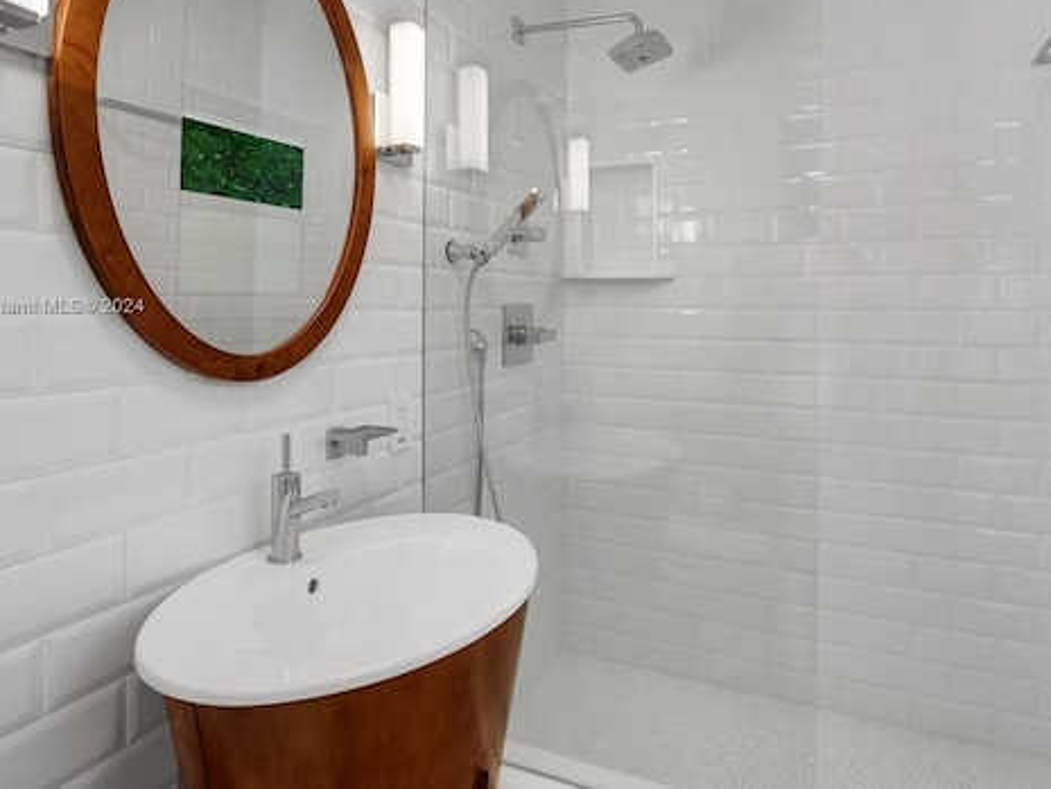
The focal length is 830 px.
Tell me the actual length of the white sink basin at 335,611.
~0.60 metres.
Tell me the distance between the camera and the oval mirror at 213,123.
~1.26 metres.
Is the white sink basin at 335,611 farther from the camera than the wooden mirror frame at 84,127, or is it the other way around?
The white sink basin.
